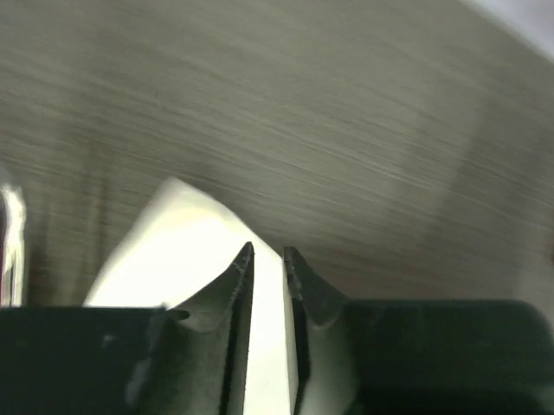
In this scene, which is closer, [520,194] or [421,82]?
[421,82]

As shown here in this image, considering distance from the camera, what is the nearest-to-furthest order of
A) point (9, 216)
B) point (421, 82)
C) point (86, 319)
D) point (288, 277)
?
1. point (86, 319)
2. point (288, 277)
3. point (9, 216)
4. point (421, 82)

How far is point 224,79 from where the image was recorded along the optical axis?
0.315 m

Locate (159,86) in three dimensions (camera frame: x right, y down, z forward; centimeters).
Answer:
(-10.4, -10.8, 29.9)

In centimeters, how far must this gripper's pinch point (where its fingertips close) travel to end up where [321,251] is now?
23.7

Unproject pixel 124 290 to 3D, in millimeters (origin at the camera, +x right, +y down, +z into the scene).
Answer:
(-145, 77, 319)

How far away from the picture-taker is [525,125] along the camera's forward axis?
446 millimetres

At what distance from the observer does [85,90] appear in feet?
0.922

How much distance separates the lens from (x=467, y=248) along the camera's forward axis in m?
0.450

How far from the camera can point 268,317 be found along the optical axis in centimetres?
37.3

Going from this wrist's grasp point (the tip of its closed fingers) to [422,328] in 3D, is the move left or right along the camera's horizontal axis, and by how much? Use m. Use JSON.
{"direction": "right", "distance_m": 0.017}

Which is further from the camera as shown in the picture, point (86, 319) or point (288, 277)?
point (288, 277)

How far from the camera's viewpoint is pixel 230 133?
32.5cm

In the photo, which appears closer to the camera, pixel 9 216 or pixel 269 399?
pixel 9 216

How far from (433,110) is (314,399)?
403mm

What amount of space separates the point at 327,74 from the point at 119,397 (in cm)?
35.8

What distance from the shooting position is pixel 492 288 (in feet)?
1.572

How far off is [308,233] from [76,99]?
0.820 feet

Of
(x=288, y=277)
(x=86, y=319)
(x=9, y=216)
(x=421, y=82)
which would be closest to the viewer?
(x=86, y=319)

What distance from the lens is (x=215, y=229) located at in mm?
337

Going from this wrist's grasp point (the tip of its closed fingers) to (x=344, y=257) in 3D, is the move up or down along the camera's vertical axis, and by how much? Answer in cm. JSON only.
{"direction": "down", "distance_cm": 3.7}

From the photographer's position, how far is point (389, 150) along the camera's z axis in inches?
15.13

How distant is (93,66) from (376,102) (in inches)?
10.86

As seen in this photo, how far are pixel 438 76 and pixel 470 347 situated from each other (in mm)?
428

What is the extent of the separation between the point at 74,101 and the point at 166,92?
2.93 inches

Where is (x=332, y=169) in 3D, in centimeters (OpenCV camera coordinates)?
(5.9, -4.3, 36.6)

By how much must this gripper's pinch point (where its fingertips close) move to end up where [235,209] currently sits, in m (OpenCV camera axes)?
(-0.038, -0.018, 0.191)
